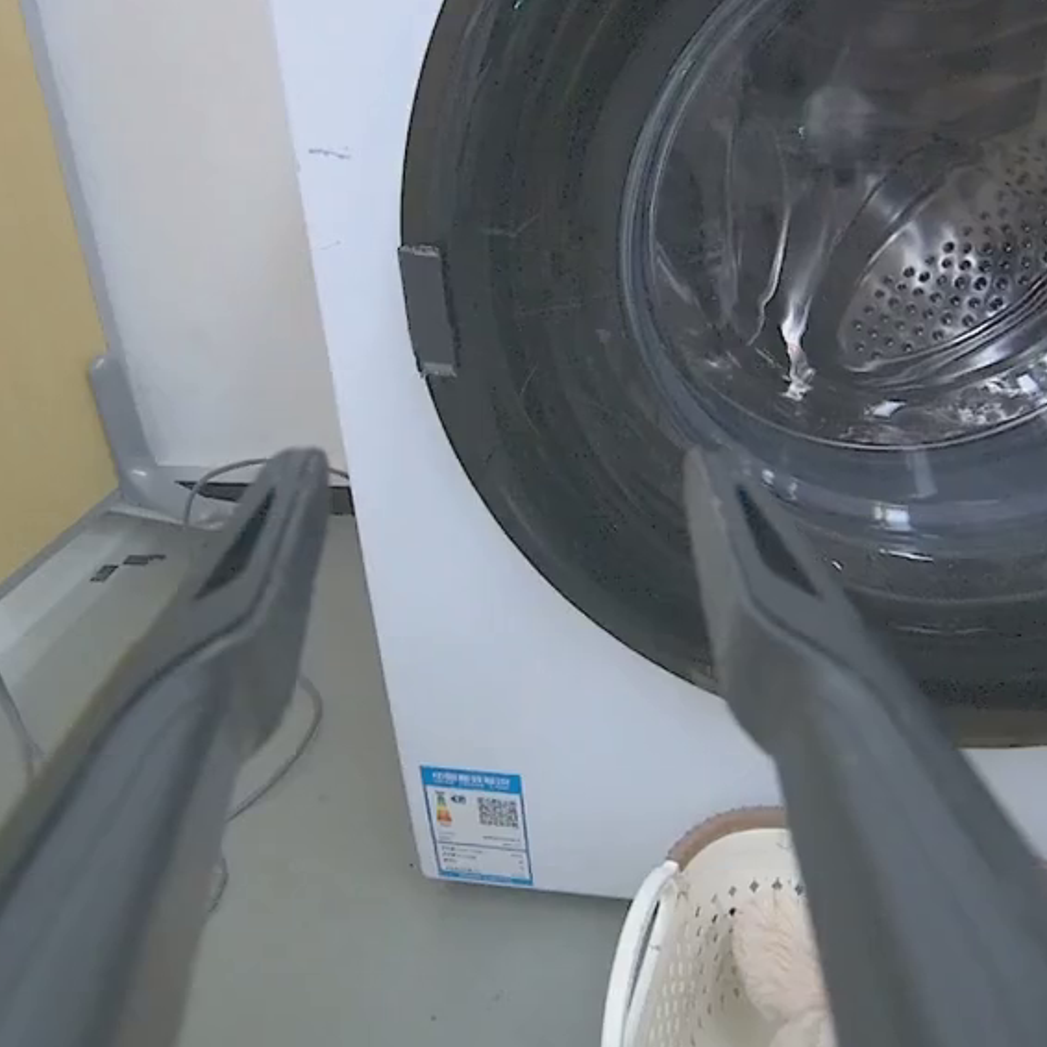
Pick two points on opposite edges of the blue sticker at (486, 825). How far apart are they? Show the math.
Actual span ≈ 6.9 cm
Opposite edges: (430, 831), (526, 821)
Span in the image = sqrt((526 - 430)^2 + (831 - 821)^2) = 97 px
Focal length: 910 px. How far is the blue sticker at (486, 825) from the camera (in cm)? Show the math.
Depth = focal length * actual span / span in the image = 910 * 6.9 / 97 = 64.7 cm
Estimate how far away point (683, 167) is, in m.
0.425
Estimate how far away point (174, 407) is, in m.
1.185
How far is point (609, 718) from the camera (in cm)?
54.9
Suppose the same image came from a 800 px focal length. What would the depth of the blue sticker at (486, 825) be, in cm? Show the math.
Depth = focal length * actual span / span in the image = 800 * 6.9 / 97 = 56.9 cm
